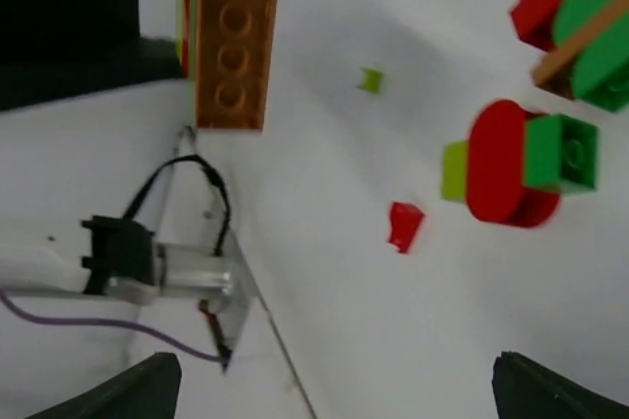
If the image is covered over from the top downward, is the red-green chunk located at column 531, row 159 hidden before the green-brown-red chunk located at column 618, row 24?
no
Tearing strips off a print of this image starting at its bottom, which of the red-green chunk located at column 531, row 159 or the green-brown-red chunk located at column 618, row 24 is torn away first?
the red-green chunk
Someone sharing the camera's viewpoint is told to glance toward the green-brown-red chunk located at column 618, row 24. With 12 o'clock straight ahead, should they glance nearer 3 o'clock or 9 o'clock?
3 o'clock
